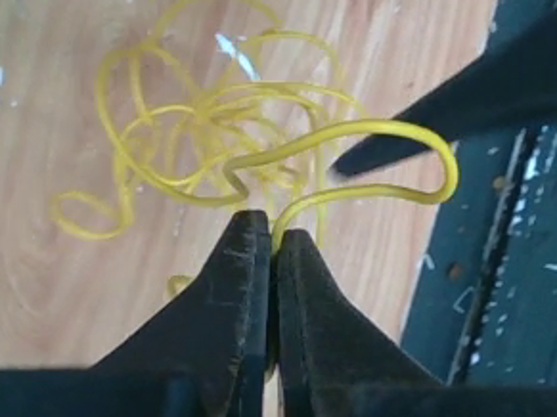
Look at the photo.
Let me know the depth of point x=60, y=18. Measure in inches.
14.1 inches
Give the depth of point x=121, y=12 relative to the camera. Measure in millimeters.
362 millimeters
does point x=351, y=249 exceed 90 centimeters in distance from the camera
No
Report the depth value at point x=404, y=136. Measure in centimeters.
14.7 centimeters
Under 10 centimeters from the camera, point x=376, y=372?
Yes
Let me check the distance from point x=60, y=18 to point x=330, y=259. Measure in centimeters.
16.6 centimeters
